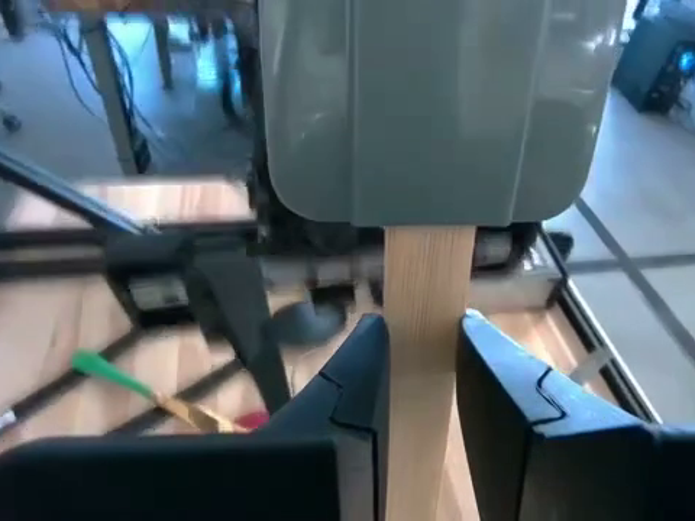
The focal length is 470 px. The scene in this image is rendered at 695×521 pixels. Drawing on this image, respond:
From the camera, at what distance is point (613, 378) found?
0.543 meters

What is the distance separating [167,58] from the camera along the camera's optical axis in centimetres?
266.6

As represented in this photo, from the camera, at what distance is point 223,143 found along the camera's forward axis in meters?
2.255

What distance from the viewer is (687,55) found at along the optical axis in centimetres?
272.2

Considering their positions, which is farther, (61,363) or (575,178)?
(61,363)

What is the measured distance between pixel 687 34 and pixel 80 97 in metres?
3.406

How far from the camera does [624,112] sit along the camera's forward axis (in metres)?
2.979

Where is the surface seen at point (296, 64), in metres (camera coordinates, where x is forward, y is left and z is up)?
(0.072, 0.008, 0.030)

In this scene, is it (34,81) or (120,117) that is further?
(34,81)

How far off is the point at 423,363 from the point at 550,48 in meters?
0.063

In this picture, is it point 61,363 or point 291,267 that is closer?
point 291,267

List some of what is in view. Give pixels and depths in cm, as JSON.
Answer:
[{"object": "wooden handle", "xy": [422, 295], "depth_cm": 9.1}, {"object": "grey blade", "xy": [429, 107], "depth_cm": 7.4}]

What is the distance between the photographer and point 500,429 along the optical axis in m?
0.079

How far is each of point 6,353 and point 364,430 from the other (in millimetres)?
596

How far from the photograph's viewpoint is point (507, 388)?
0.073 metres

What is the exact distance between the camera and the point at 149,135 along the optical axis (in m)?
2.241

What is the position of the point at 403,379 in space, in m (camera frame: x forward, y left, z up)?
(0.098, -0.012, -0.025)

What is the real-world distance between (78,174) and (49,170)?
123 mm
